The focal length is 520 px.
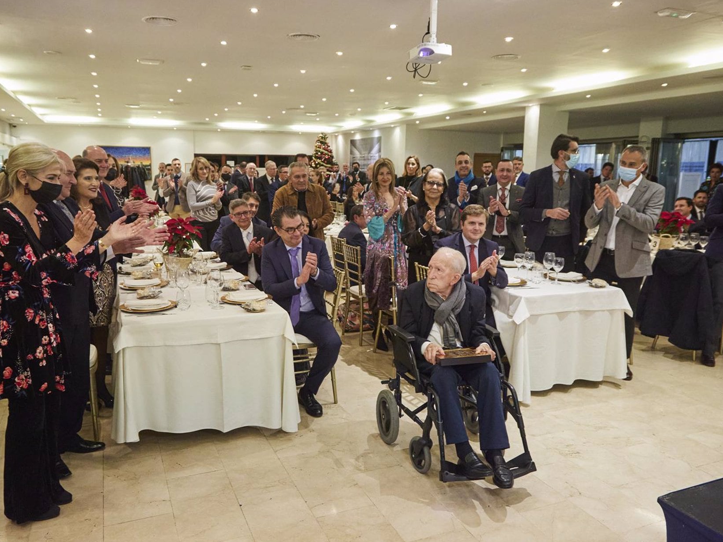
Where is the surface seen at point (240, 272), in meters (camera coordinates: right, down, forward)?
(-1.09, 0.02, 4.62)

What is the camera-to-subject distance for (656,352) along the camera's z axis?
5284 mm

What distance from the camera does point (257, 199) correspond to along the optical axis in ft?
19.0

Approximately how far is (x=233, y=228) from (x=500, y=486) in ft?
10.2

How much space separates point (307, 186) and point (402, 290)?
3.02 metres

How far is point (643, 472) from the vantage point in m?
3.08

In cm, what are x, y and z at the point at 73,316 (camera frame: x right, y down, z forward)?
(-156, 24, 276)

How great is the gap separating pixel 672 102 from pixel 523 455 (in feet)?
38.0

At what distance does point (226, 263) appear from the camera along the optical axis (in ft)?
15.3

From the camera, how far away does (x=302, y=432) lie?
345 cm

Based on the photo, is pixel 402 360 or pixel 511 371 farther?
pixel 511 371

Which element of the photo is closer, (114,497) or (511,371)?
(114,497)

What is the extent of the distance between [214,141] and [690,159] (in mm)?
18339

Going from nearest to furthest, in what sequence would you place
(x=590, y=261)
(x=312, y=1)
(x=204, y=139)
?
(x=590, y=261) → (x=312, y=1) → (x=204, y=139)

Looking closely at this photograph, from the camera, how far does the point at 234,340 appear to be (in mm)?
3125

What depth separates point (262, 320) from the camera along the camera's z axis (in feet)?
10.4

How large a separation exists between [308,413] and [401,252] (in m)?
1.82

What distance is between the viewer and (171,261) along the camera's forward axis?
3.58 metres

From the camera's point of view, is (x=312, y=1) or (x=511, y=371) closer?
(x=511, y=371)

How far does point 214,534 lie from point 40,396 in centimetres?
103

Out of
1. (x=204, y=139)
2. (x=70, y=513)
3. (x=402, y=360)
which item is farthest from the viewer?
(x=204, y=139)

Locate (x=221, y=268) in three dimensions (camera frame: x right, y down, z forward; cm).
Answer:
(-122, -2, 451)

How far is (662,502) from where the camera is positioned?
4.30 feet
